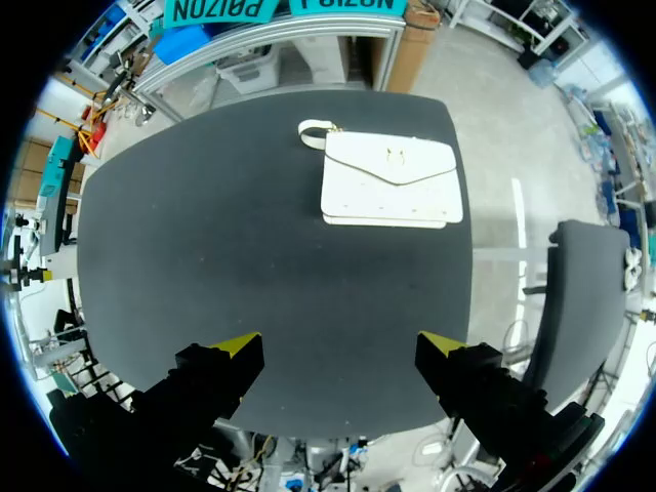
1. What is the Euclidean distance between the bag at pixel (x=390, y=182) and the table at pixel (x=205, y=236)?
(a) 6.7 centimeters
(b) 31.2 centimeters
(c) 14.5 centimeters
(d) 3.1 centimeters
(b)
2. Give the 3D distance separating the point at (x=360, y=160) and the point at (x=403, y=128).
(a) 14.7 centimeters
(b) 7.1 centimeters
(a)
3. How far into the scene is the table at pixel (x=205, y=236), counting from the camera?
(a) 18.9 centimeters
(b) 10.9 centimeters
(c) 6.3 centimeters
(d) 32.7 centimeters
(d)
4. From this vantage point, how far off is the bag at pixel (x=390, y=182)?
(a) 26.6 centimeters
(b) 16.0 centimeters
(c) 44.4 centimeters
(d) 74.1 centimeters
(a)
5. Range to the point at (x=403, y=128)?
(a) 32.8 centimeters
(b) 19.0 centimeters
(a)
